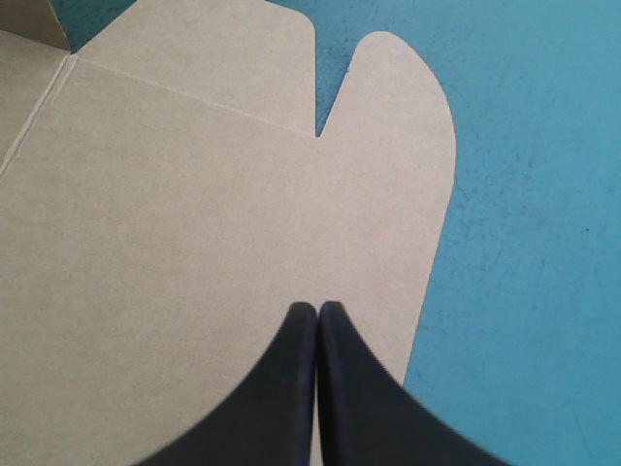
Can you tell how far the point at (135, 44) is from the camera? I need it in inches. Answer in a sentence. The camera is separated from the point at (135, 44) by 13.7 inches.
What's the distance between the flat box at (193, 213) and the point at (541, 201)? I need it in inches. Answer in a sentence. distance from the flat box at (193, 213) to the point at (541, 201) is roughly 9.6 inches
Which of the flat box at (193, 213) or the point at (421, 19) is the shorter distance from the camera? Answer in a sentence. Looking at the flat box at (193, 213) and the point at (421, 19), what sits nearer the lens is the flat box at (193, 213).
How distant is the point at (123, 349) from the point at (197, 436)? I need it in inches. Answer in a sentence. The segment joining the point at (197, 436) and the point at (123, 349) has a length of 9.6 inches.
